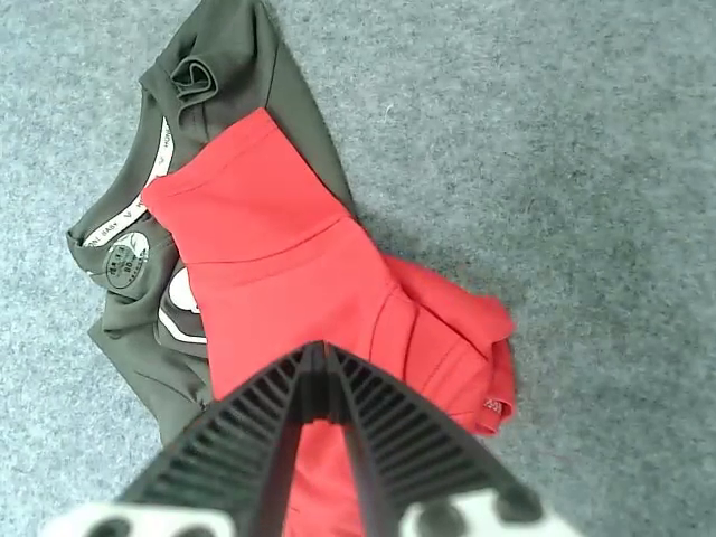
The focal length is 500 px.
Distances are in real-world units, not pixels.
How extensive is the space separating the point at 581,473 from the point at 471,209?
0.158 m

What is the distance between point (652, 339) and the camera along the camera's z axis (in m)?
0.278

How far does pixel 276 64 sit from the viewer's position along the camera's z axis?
1.048 ft

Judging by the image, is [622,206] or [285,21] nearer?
[622,206]

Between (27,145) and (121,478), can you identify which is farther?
(27,145)

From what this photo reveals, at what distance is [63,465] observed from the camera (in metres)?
0.316

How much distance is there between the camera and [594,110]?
297 millimetres

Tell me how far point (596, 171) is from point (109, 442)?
33.5cm

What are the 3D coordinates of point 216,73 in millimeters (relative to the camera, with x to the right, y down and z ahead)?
(-82, -115, 297)

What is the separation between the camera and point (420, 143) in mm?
309

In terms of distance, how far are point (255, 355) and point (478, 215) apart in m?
0.151

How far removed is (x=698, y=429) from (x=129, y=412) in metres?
0.327

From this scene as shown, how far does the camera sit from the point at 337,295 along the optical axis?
25.2 centimetres

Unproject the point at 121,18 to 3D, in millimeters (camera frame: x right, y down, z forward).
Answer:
(-161, -173, 348)

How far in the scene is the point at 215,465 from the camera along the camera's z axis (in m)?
0.087

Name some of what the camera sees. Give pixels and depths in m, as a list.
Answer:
- dark shirt [224, 79]: 0.302 m
- red shirt [291, 256]: 0.271 m

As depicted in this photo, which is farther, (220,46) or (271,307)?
(220,46)

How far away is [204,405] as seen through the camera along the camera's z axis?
0.292m
